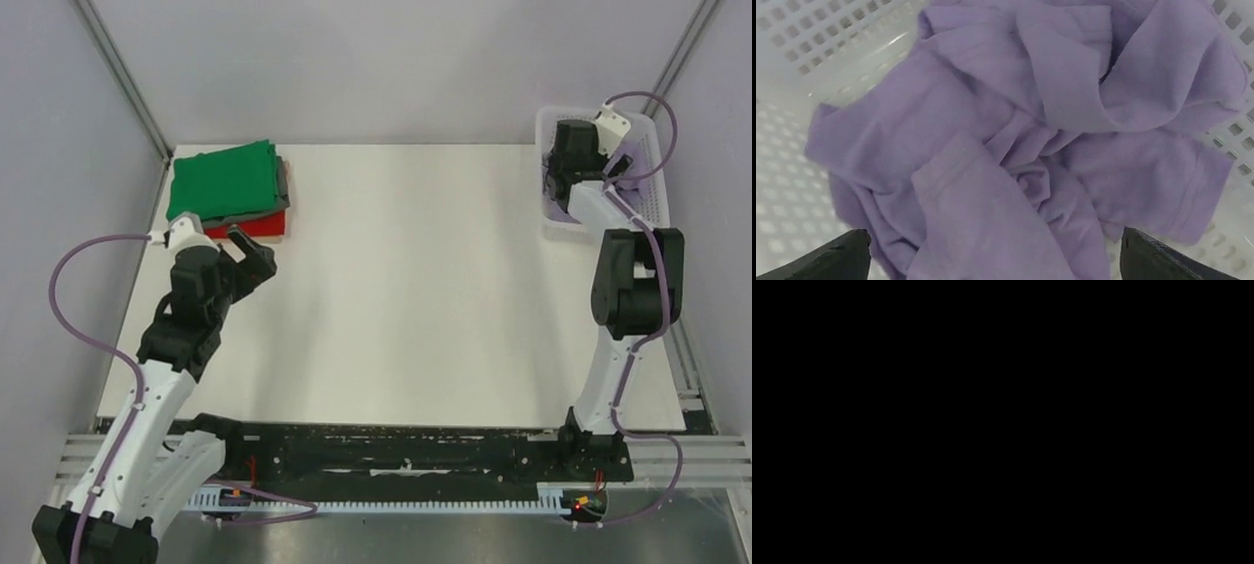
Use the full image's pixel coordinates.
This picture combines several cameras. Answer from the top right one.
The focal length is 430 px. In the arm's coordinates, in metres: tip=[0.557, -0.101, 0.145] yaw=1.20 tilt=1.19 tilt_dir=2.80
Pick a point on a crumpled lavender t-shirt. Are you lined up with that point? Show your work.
Crumpled lavender t-shirt: at (1025, 149)
Where the gripper would land if it went straight down: (1004, 269)
Offset right in the image ≈ 0.012 m
Offset up in the image ≈ 0.064 m
Image right, in the arm's axes = (cos(yaw), sin(yaw)) = (cos(1.20), sin(1.20)) = (0.362, 0.932)
Image up, in the arm's axes = (-sin(yaw), cos(yaw)) = (-0.932, 0.362)
Move = offset right × image right + offset up × image up = 0.012 × (0.362, 0.932) + 0.064 × (-0.932, 0.362) = (-0.055, 0.034) m
Goal = tip + move = (0.557, -0.101) + (-0.055, 0.034) = (0.502, -0.067) m
Distance to move = √((-0.055)² + 0.034²) = 0.065 m
Lined up (within 0.02 m)? 0.065 ≥ 0.02, so no
